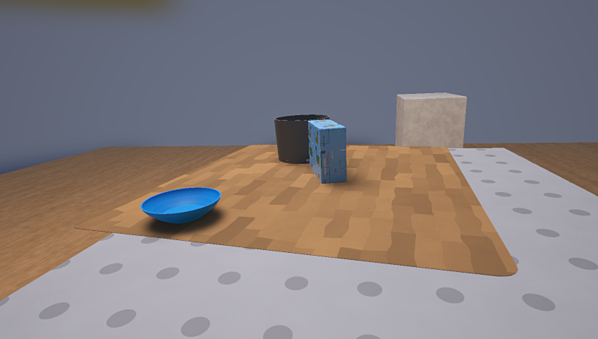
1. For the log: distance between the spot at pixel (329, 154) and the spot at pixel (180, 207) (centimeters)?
Approx. 20 cm
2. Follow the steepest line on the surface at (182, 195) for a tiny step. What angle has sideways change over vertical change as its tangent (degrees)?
Approx. 43 degrees
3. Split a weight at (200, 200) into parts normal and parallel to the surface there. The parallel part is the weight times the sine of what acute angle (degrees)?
Approx. 38 degrees
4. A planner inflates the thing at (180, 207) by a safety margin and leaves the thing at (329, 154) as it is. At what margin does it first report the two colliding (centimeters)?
Approx. 14 cm
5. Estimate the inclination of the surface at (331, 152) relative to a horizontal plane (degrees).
Approx. 90 degrees
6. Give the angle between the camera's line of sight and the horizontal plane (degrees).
Approx. 15 degrees
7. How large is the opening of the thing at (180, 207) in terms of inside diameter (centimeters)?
Approx. 8 cm
